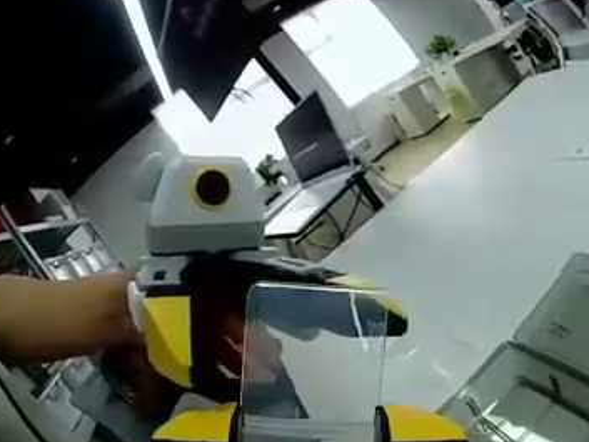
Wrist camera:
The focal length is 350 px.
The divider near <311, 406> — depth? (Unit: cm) 10.1 centimeters
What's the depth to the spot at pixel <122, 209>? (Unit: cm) 411.3 centimeters
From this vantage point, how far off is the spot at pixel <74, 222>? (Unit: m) 2.652 meters
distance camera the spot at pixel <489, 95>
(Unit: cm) 350.6 centimeters
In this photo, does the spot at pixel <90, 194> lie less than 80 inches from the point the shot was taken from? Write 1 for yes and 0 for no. 0
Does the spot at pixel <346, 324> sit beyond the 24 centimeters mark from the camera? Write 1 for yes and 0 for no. 0
